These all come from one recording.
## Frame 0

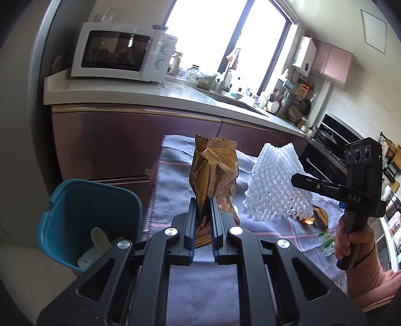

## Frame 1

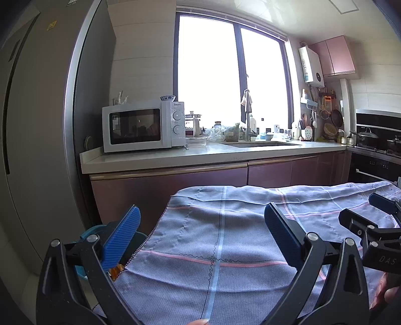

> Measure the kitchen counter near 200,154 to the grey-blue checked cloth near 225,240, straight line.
16.4 inches
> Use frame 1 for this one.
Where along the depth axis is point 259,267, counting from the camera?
6.6 inches
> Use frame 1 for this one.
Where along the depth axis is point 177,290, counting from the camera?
5.4 inches
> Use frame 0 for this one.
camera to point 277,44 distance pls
51.9 inches
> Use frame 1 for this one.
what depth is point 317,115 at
59.1 inches
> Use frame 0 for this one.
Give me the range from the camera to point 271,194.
7.4 inches
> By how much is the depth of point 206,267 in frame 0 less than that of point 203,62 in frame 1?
40.8 inches
